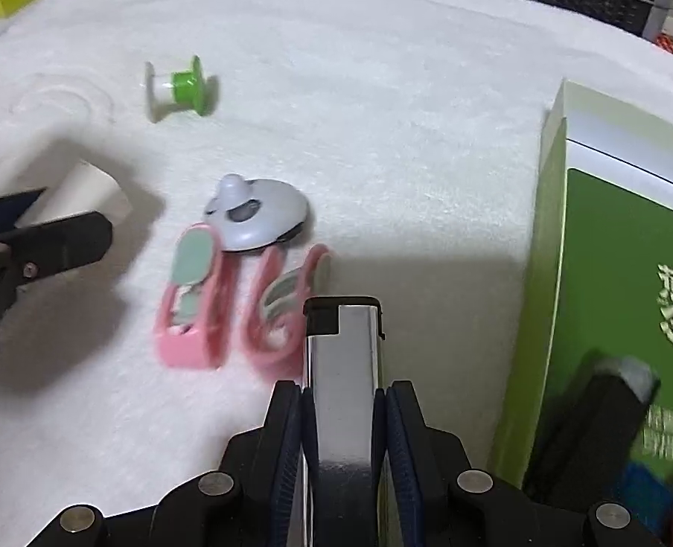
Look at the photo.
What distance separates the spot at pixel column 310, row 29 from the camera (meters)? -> I'd estimate 0.275 m.
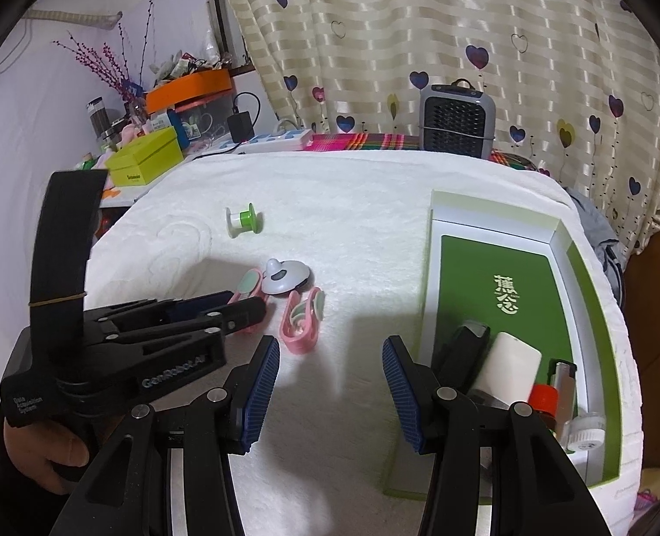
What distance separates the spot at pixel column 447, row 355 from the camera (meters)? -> I'd estimate 0.132 m.
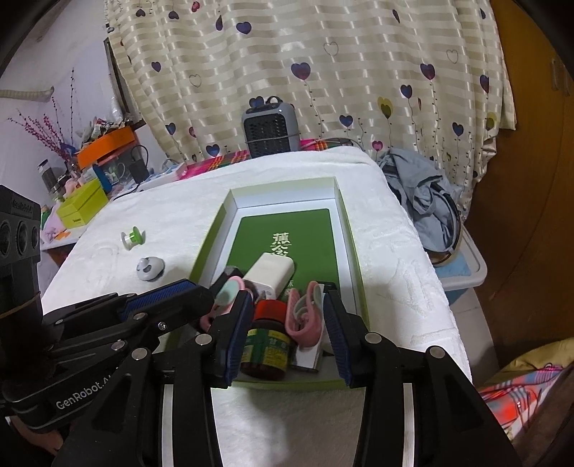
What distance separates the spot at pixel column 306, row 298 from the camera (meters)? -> I'd estimate 0.157 m.
